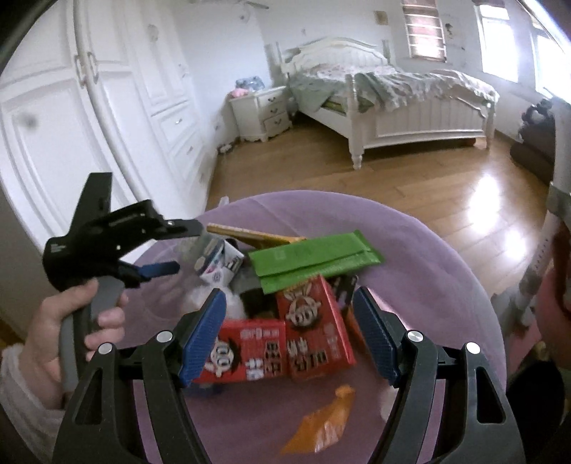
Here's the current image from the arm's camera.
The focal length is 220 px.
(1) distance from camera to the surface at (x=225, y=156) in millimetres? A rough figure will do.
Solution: 2291 mm.
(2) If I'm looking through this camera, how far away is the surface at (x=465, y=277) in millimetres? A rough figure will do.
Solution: 192 mm.
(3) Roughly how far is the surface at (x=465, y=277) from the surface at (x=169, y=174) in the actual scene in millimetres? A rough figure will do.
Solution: 1163 mm.
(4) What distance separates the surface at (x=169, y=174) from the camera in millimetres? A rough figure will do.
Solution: 956 mm.
